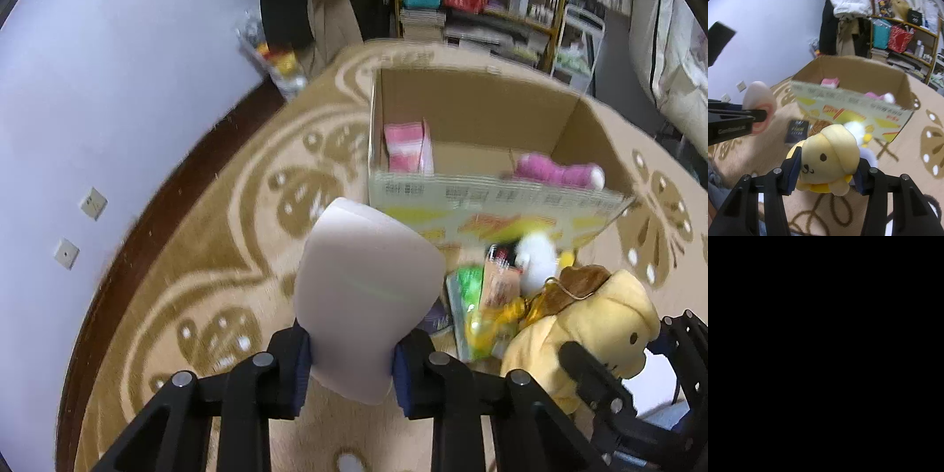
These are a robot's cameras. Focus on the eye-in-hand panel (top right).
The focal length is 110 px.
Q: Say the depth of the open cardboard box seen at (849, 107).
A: 19.3 cm
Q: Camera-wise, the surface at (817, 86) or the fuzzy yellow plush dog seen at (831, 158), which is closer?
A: the fuzzy yellow plush dog seen at (831, 158)
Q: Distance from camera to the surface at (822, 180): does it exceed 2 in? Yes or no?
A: yes
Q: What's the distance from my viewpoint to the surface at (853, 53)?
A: 102.5 cm
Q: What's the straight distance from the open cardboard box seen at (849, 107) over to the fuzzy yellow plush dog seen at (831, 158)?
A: 12.4 cm
